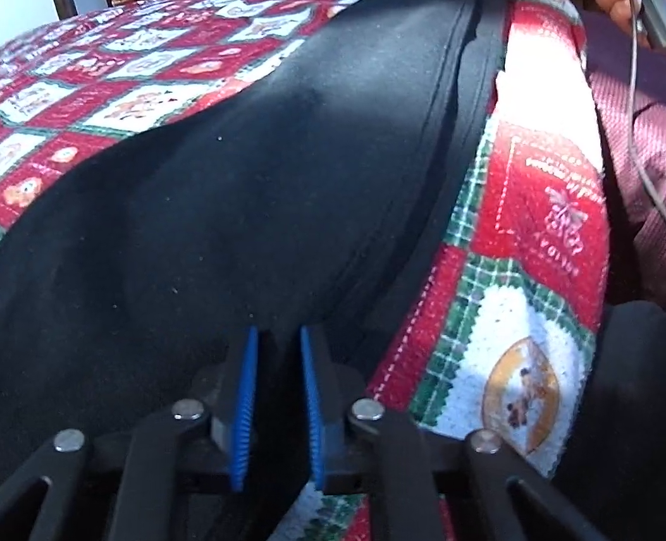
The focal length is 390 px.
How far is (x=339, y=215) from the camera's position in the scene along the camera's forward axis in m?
0.15

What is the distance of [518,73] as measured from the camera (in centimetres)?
21.2

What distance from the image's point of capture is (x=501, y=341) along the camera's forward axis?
140mm

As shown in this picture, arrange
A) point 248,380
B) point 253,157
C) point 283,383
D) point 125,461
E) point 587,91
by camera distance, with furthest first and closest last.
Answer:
point 587,91 → point 253,157 → point 283,383 → point 248,380 → point 125,461

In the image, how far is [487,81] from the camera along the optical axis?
21.0 cm

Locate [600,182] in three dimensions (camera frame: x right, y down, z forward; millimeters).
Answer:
(159, -46, 183)

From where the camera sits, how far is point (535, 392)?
0.13m

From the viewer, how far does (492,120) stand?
0.665 feet

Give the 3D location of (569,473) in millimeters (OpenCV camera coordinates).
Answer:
(107, 90, 130)

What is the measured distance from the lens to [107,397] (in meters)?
0.10

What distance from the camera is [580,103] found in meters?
0.20

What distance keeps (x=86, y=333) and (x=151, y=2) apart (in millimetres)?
959

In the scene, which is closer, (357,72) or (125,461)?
(125,461)

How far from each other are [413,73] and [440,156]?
6.7 centimetres

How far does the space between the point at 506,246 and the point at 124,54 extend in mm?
487

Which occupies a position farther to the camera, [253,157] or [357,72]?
[357,72]

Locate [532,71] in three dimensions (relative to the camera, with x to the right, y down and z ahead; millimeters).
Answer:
(140, -128, 210)

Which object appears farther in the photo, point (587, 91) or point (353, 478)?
point (587, 91)

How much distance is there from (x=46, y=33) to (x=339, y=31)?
0.96 metres

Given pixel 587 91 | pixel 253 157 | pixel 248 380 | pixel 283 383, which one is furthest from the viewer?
pixel 587 91

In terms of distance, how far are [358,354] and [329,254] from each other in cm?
3.8

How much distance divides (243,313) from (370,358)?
4.6 cm

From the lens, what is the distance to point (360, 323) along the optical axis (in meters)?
0.14
